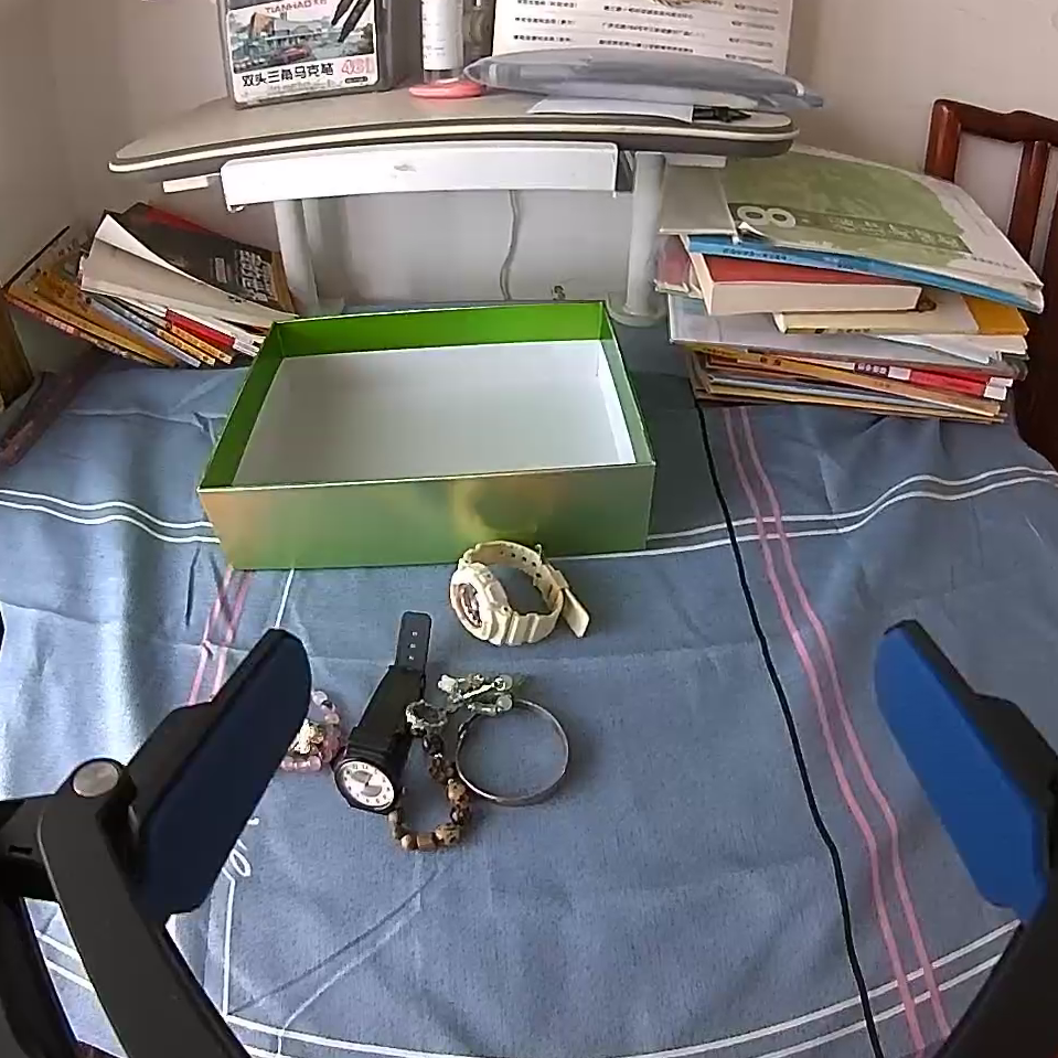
Q1. the cream watch at pixel [480, 599], width
(Unit: cm) Number only.
A1. 7

Q2. For the cream watch at pixel [480, 599] and the black watch at pixel [370, 773], which is farther from the camera?
A2. cream watch

